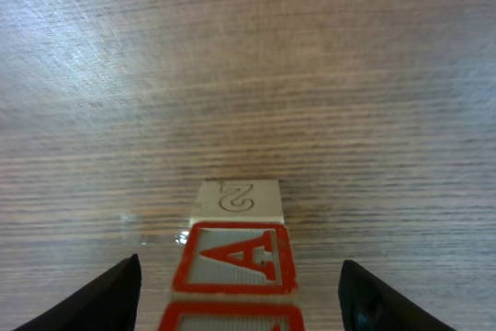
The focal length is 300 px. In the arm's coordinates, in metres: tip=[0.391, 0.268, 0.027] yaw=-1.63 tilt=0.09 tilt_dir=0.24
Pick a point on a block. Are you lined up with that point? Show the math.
Block: pixel (231, 200)
Spot straight below the gripper: (242, 218)
Gap right in the picture ≈ -0.004 m
Gap up in the picture ≈ 0.017 m
Picture right, in the arm's axes = (cos(yaw), sin(yaw)) = (cos(-1.63), sin(-1.63)) = (-0.059, -0.998)
Picture up, in the arm's axes = (-sin(yaw), cos(yaw)) = (0.998, -0.059)
Move = gap right × picture right + gap up × picture up = -0.004 × (-0.059, -0.998) + 0.017 × (0.998, -0.059) = (0.017, 0.003) m
Target = tip + move = (0.391, 0.268) + (0.017, 0.003) = (0.408, 0.271) m
Length of the move = √(0.017² + 0.003²) = 0.017 m
Lined up (within 0.02 m)? 0.017 < 0.02, so yes
